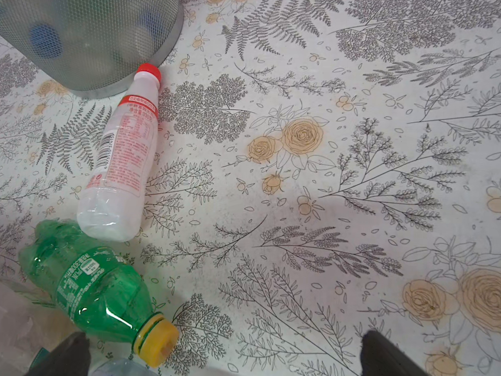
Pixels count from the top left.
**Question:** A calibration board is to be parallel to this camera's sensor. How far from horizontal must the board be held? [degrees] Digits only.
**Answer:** 26

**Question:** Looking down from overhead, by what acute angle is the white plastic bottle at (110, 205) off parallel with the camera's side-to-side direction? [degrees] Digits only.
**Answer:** 89

